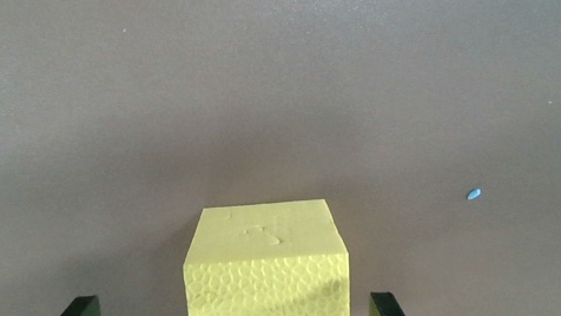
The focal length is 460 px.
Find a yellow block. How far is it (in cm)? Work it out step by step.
Position in the image: (266, 267)
Edge pixels: (188, 308), (348, 298)
Size in the image = sqrt((348 - 188)^2 + (308 - 298)^2) = 160 px
Actual size ≈ 5.7 cm
Depth = focal length * actual size / size in the image = 460 * 5.7 / 160 = 16.4 cm
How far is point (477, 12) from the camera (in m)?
0.207
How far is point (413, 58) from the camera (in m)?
0.211
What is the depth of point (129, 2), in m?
0.206
